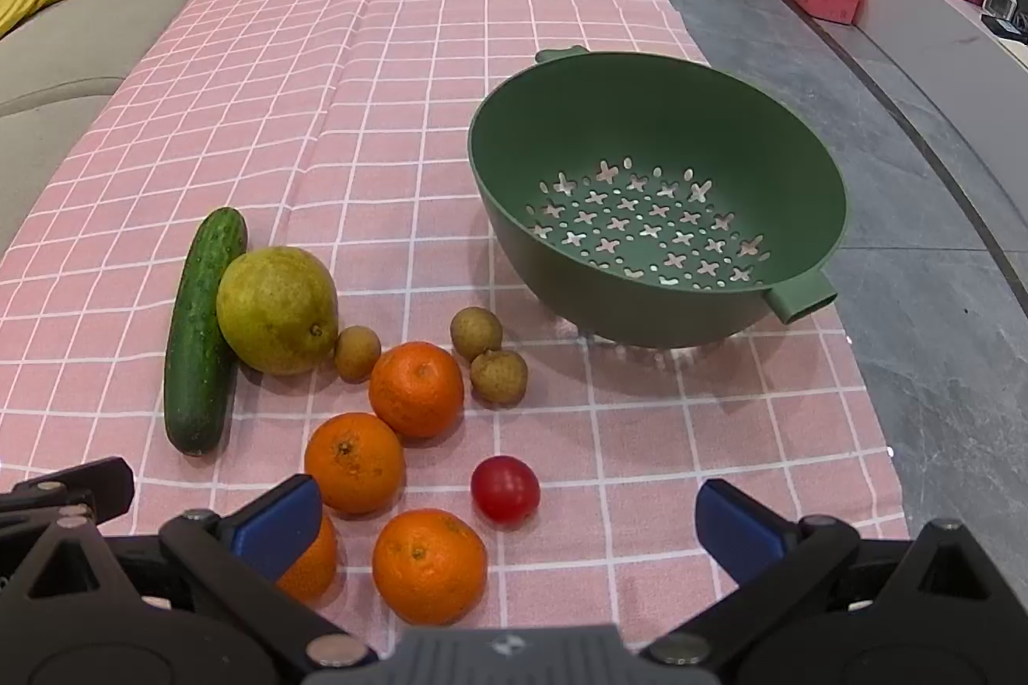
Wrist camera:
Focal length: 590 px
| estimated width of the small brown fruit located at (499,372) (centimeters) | 2.6 |
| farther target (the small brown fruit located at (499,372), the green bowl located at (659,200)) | green bowl |
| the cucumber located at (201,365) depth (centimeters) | 25.7 |
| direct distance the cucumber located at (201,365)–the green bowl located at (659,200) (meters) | 0.288 |
